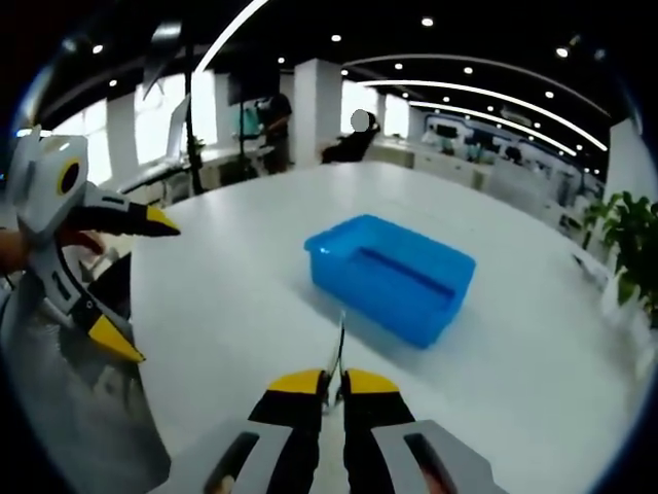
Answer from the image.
The actual distance between the container near (390,272) and the spot at (332,427) is close to 8 in.
The range from the camera to the container near (390,272) is 11 in.
The depth of the spot at (332,427) is 5 in.
The vector from the spot at (344,250) to the spot at (376,200) has a length of 12 in.
The distance separating the spot at (263,283) and the spot at (206,165) is roughly 79 in.
